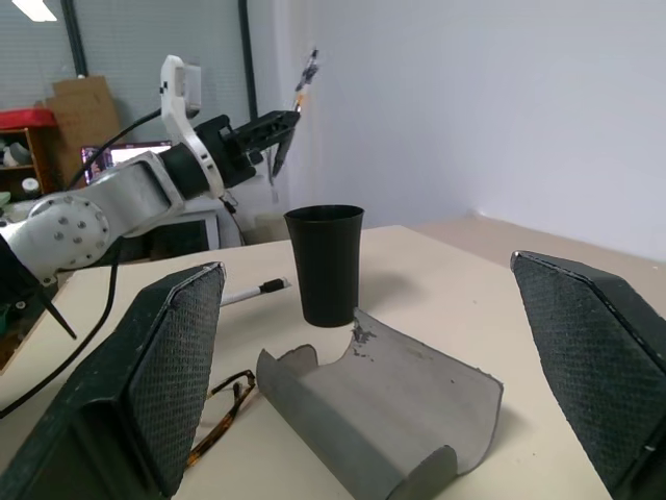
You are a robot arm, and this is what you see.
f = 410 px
The spot at pixel 161,394 nearer to the lens than the spot at pixel 276,314? (yes/no)
=> Yes
The spot at pixel 490,457 or the spot at pixel 53,383: which one is farther away from the camera? Reply in plain English.
=> From the camera's viewpoint, the farther of the spot at pixel 490,457 and the spot at pixel 53,383 is the spot at pixel 53,383.
How much further from the lens than the spot at pixel 632,349 is the spot at pixel 407,444? I need it in mm. Reply in plain English.
=> Compared with the spot at pixel 632,349, the spot at pixel 407,444 is farther from the lens by 199 millimetres.
does the spot at pixel 530,278 sit further than 200 millimetres away from the lens
(yes/no)
=> No
